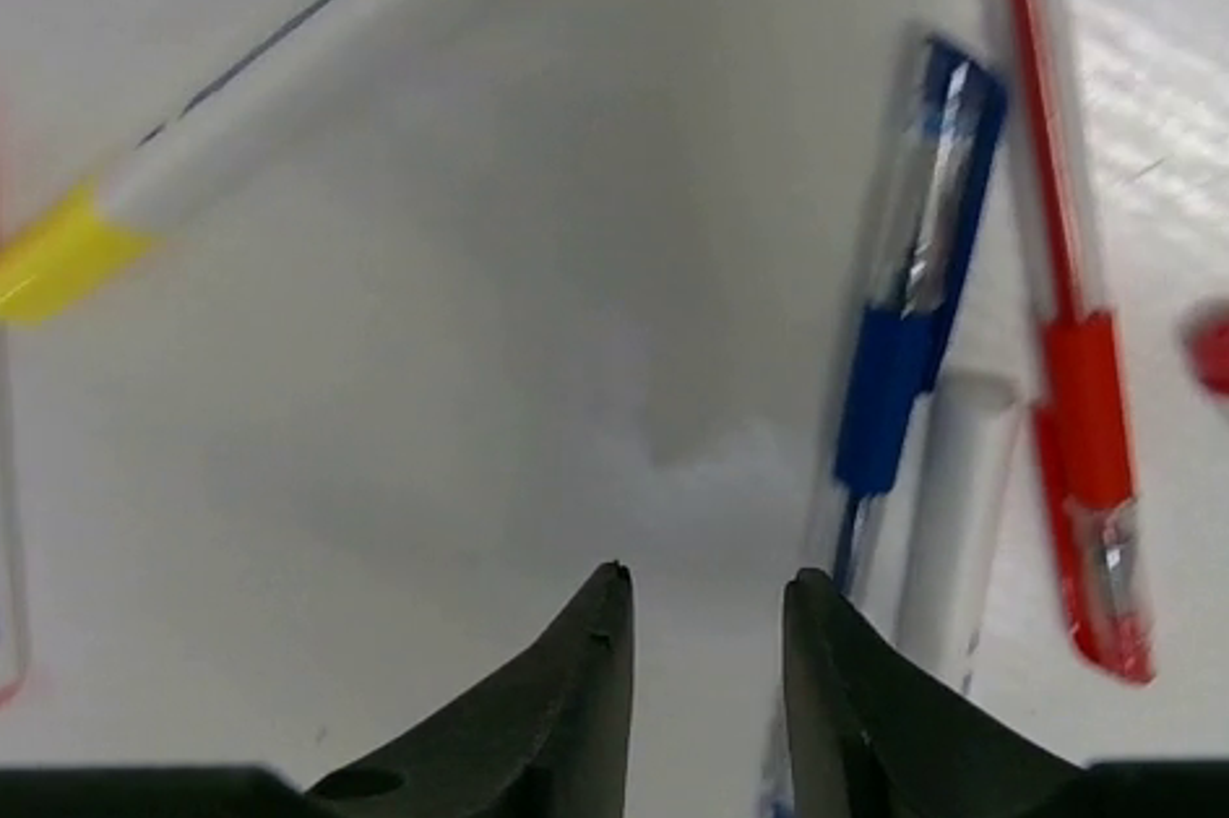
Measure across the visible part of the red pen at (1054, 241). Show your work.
Actual span ≈ 1.0 cm
Edge pixels: (1023, 246), (1098, 236)
Apparent span = √((1098 − 1023)² + (246 − 236)²) = 76 px
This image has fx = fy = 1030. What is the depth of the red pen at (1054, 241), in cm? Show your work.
Depth = focal length × actual span ÷ apparent span = 1030 × 1.0 ÷ 76 = 13.6 cm
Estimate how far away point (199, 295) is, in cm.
16.1
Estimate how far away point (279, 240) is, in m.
0.155
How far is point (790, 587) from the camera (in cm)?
14.2
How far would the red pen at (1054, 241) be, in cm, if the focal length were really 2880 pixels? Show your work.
Depth = focal length × actual span ÷ apparent span = 2880 × 1.0 ÷ 76 = 37.9 cm
